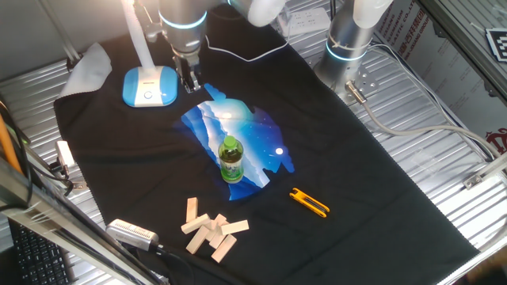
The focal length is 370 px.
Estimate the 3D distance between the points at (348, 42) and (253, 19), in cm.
41.0
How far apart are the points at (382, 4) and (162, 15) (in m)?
0.541
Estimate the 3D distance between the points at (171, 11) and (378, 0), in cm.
50.7
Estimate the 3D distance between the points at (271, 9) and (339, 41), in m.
0.392
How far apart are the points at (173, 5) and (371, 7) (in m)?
0.499
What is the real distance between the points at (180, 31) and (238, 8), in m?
0.132
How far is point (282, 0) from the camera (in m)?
0.715
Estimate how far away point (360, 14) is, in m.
0.924
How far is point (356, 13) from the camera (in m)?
0.924
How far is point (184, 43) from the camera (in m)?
0.798
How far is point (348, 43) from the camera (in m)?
1.027
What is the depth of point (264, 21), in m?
0.730
